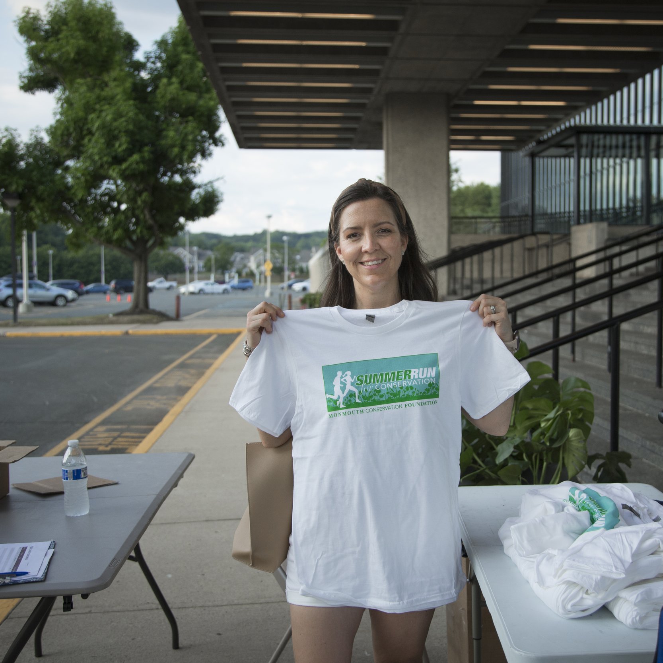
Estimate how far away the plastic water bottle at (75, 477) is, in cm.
243.4
